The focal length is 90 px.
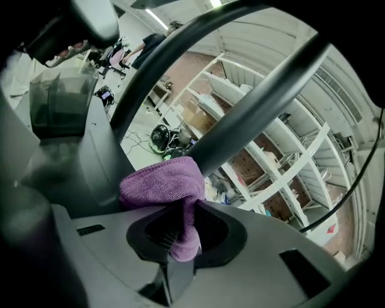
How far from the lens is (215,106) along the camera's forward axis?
119.9cm

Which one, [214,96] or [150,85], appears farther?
[214,96]

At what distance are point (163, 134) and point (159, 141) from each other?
113mm

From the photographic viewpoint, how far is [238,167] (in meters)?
1.513

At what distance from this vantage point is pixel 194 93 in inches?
51.31

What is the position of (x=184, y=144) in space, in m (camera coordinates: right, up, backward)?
(-0.097, 0.175, -1.579)

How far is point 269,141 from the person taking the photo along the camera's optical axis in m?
1.260

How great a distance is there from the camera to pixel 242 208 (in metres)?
0.891

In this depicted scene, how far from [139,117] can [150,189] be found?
6.445 feet

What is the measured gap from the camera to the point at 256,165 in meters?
1.357

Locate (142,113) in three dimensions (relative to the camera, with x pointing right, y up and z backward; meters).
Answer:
(-1.064, 0.900, -1.780)

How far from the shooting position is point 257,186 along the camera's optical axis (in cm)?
126.0

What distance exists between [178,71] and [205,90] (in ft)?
4.665

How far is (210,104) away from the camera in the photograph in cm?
117.3

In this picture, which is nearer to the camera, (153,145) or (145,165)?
(145,165)

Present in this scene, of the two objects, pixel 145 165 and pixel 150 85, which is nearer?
pixel 150 85

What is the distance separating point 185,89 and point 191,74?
52.54 inches
